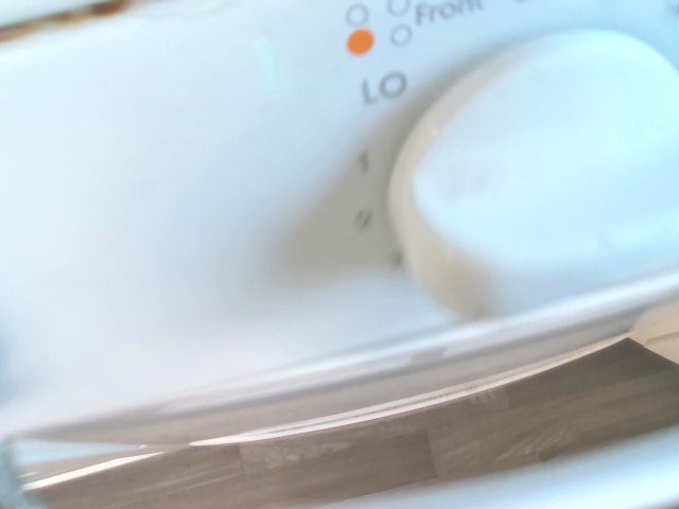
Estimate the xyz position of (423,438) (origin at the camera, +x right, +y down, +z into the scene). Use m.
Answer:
(0.122, 0.280, 0.951)

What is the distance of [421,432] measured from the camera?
37.53 inches

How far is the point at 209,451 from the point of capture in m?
0.95

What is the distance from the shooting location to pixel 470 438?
0.95 metres

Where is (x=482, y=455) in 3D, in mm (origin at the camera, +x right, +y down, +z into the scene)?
(206, 303, 945)

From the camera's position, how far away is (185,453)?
94.9 centimetres

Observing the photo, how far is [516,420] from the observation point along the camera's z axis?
0.96 meters

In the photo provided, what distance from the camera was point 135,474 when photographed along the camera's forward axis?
37.18 inches

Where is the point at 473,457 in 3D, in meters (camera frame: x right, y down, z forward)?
(0.194, 0.306, 0.945)

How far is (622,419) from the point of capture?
0.95 m

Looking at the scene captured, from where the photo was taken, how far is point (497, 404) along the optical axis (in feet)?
3.15

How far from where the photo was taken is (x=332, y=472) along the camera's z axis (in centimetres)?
94.1
